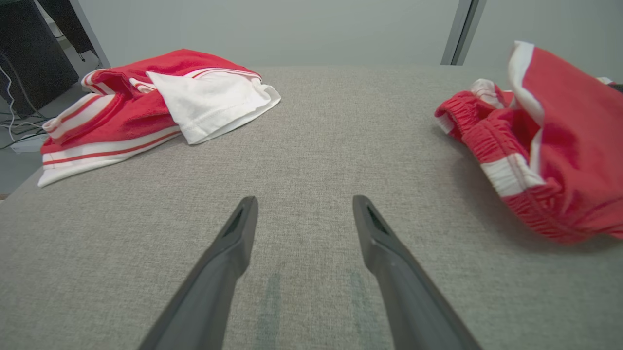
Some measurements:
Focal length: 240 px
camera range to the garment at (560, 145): 0.12 m
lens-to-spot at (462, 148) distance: 0.20 m
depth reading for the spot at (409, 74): 0.33 m
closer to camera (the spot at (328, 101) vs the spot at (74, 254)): the spot at (74, 254)
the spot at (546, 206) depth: 0.12 m
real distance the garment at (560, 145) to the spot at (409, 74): 0.24 m
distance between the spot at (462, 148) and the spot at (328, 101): 0.14 m
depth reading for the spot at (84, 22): 0.60 m
